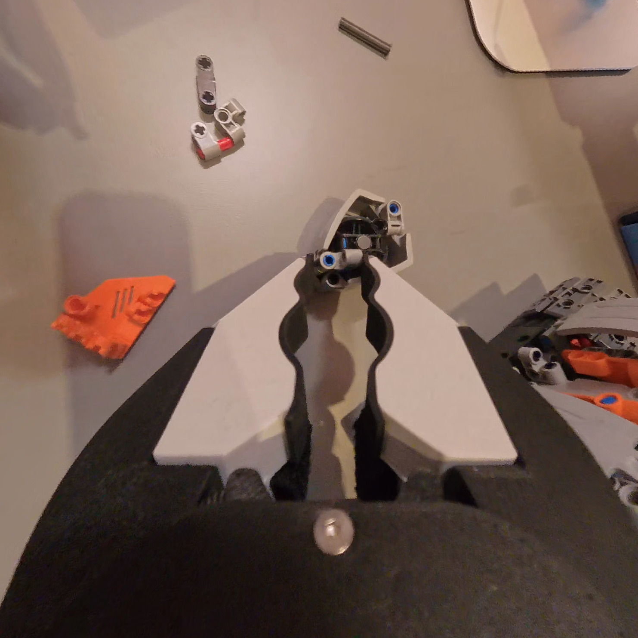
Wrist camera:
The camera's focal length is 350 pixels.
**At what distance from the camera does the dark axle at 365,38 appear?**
The depth is 177 mm.

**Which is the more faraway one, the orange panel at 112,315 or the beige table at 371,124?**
The beige table.

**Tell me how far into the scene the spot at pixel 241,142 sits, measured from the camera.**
Somewhere near 164 mm.

